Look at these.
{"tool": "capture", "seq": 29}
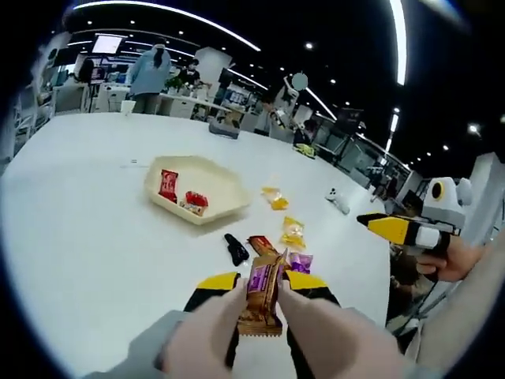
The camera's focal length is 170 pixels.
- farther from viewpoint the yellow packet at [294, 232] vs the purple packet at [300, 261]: the yellow packet
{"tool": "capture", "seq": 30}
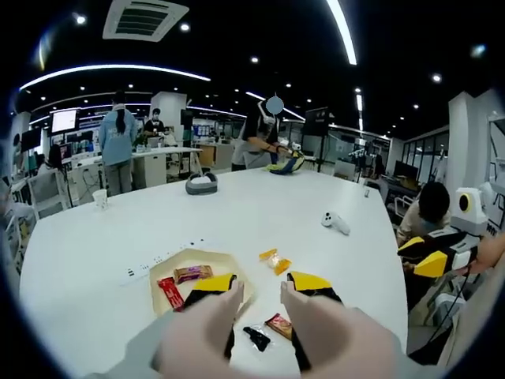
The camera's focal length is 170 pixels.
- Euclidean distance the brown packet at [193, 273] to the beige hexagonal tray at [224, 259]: 0.084 m
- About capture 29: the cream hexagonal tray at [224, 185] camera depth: 0.374 m
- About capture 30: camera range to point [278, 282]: 0.339 m
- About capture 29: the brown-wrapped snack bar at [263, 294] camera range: 0.098 m
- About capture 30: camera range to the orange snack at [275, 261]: 0.385 m
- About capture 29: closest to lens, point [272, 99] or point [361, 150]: point [272, 99]
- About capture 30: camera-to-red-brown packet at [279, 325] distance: 0.221 m
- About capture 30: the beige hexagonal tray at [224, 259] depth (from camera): 0.362 m
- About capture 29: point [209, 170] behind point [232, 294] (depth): 0.305 m
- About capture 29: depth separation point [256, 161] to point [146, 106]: 0.865 m
